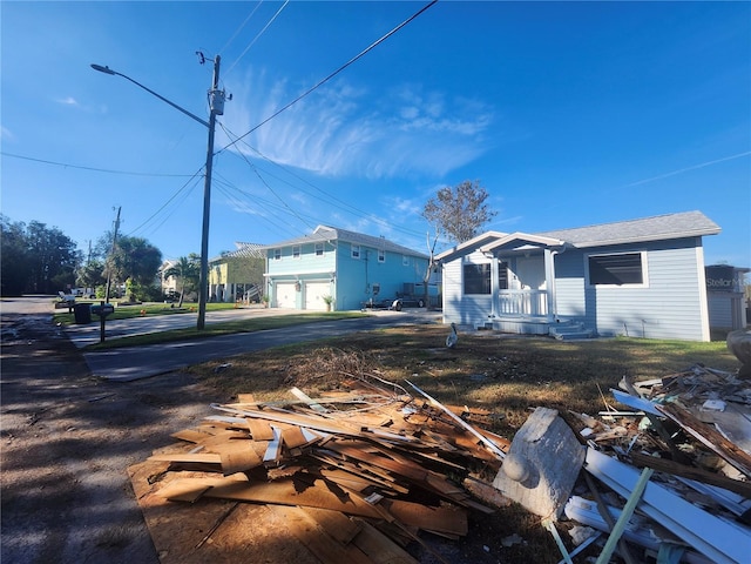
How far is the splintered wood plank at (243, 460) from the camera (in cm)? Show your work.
Edge pixels: (220, 464), (260, 455)
Physical size ≈ 33.7 cm
Size in the image = √((260 − 220)² + (464 − 455)²) = 41 px
Focal length ≈ 310 px
Depth = focal length × physical size / size in the image = 310 × 33.7 / 41 = 254.8 cm
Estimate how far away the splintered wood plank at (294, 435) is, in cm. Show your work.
Edge pixels: (283, 441), (306, 441)
Physical size ≈ 21.4 cm
Size in the image = 306 − 283 = 23 px
Depth = focal length × physical size / size in the image = 310 × 21.4 / 23 = 288.4 cm
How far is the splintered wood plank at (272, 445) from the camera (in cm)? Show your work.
Edge pixels: (279, 428), (269, 463)
Physical size ≈ 31.4 cm
Size in the image = √((279 − 269)² + (463 − 428)²) = 36 px
Depth = focal length × physical size / size in the image = 310 × 31.4 / 36 = 270.4 cm
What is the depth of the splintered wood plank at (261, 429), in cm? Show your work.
Edge pixels: (249, 429), (271, 429)
Physical size ≈ 22.7 cm
Size in the image = 271 − 249 = 22 px
Depth = focal length × physical size / size in the image = 310 × 22.7 / 22 = 319.9 cm
